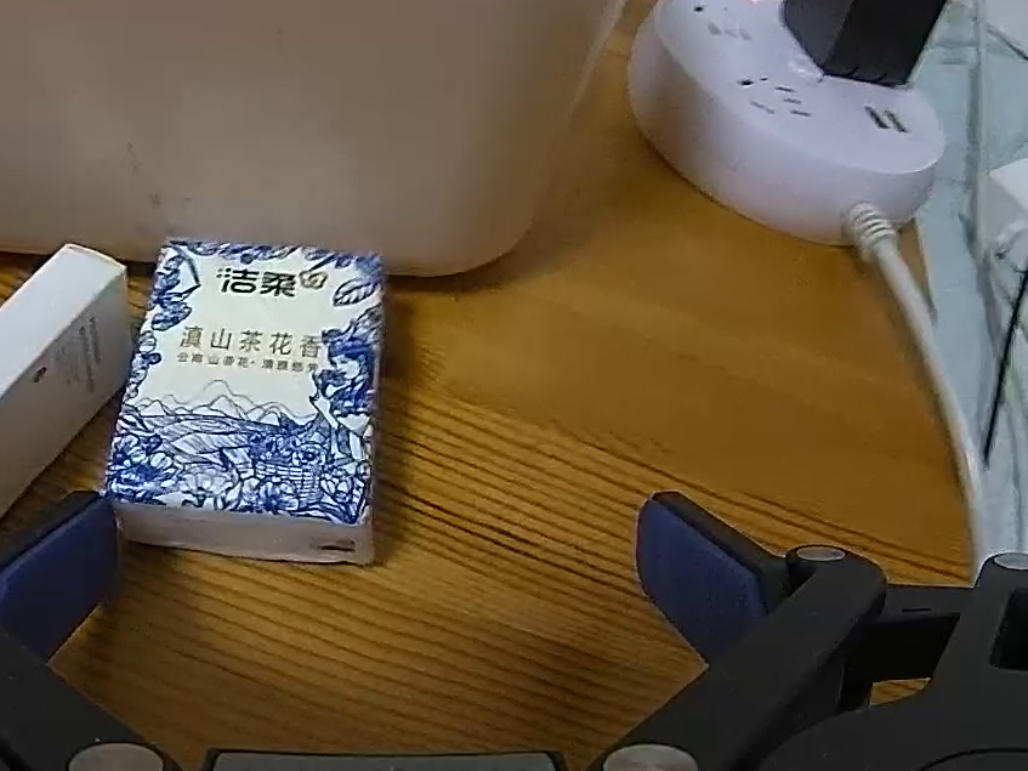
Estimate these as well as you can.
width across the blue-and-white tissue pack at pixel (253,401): 5 cm
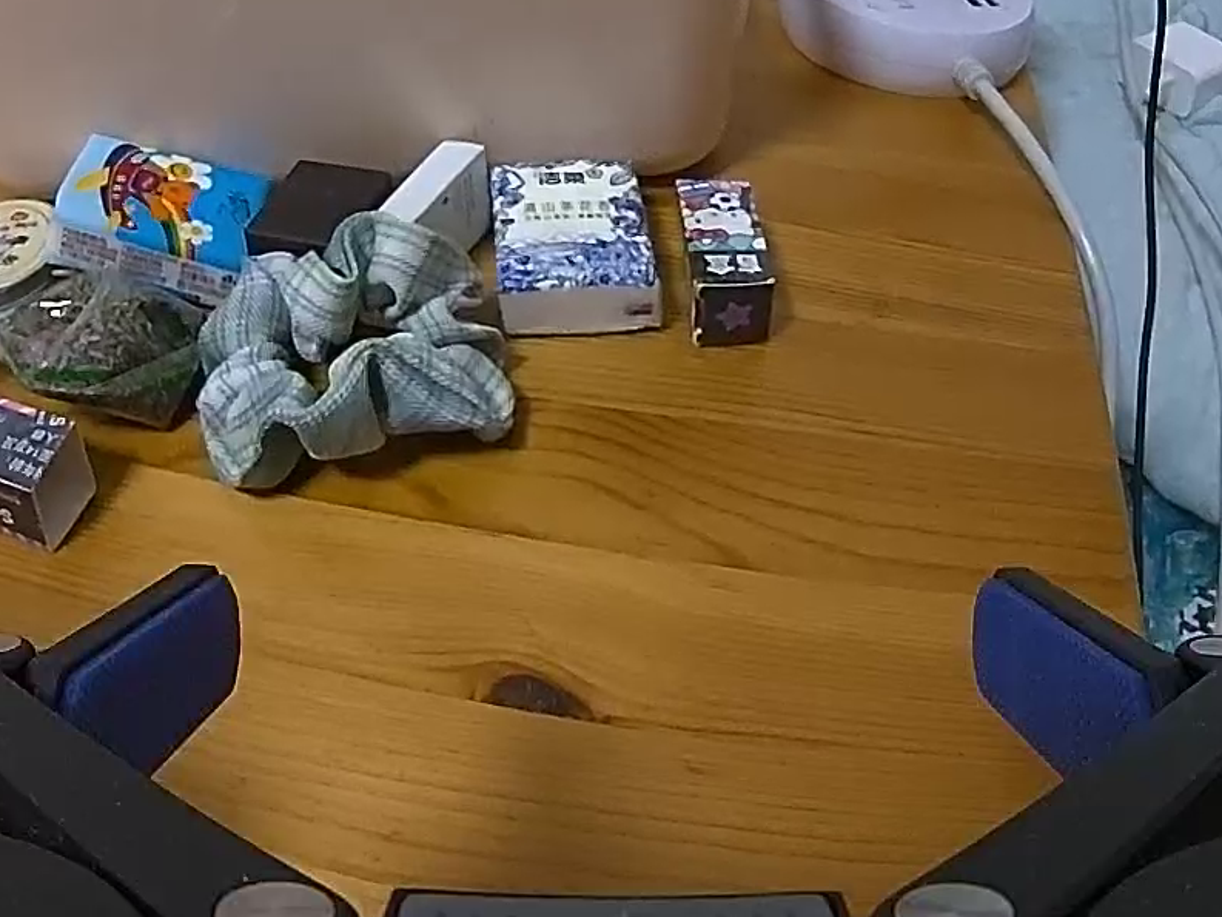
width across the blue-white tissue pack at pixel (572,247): 5 cm
